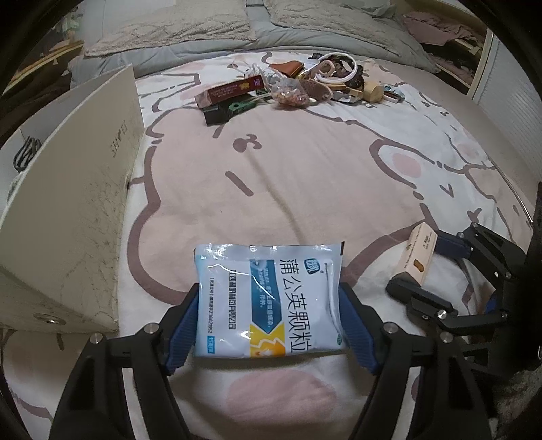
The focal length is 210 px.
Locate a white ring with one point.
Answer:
(338,68)

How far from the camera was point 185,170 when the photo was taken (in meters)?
0.184

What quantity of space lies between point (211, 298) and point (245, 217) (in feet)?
0.241

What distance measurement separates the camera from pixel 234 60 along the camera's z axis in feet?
1.221

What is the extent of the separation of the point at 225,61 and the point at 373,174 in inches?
17.83

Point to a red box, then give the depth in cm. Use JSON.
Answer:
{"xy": [234, 91], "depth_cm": 22.9}

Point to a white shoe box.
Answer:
[68, 216]

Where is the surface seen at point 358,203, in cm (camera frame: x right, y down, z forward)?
(7.6, -2.5, 16.5)

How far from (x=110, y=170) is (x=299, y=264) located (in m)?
0.178

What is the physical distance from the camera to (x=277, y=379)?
9.8cm

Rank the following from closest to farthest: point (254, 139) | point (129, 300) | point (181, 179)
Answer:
point (129, 300), point (181, 179), point (254, 139)

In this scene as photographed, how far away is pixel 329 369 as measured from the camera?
101mm

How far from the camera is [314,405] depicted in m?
0.088

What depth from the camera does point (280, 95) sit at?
24.2 centimetres

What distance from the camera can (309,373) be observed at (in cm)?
10.0

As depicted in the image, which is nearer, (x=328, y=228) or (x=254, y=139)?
(x=328, y=228)

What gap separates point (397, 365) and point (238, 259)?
0.095 meters

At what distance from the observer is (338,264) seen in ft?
0.392

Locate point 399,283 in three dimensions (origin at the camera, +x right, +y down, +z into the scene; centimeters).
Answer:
(8.9, 3.5, 11.9)

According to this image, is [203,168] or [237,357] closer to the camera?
[237,357]
